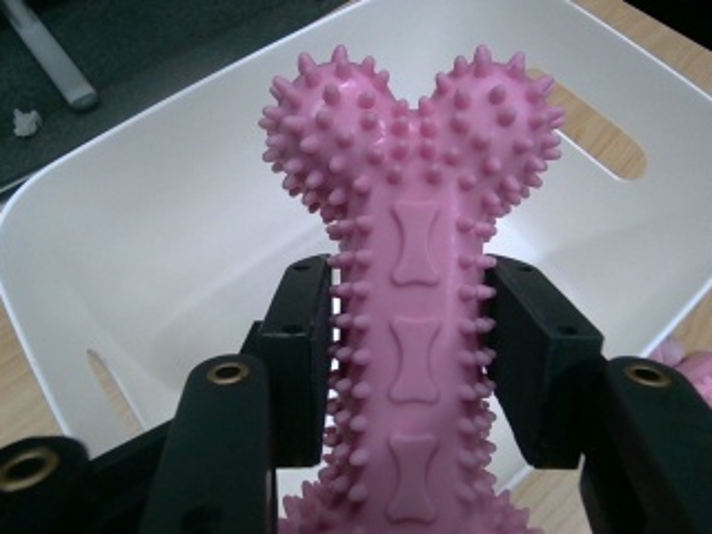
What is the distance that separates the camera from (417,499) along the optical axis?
0.225ft

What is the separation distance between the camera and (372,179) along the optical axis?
3.03 inches

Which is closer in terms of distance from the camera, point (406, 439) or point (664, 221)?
point (406, 439)

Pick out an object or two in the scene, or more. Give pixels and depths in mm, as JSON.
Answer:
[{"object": "pink spiked bone toy", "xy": [412, 277], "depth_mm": 73}, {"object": "white bin", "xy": [112, 223], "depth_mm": 208}]

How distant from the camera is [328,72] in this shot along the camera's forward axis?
83 millimetres

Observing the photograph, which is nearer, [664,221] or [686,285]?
[686,285]

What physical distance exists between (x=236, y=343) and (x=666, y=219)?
0.242m

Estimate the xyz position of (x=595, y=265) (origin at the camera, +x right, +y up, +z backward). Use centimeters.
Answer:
(14.3, 0.1, -28.7)

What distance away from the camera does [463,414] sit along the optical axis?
0.235 ft

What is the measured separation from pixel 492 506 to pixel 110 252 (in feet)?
0.653

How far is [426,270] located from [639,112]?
0.203m

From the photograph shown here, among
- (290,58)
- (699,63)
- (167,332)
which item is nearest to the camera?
(290,58)

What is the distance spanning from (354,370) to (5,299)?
0.133 m

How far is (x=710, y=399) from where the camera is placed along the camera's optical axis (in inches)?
9.25

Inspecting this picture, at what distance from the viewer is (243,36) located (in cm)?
135.8

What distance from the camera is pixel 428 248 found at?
0.074 m

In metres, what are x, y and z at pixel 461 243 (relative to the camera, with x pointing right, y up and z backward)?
(0.017, 0.004, -0.076)

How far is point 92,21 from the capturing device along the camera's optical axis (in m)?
1.363
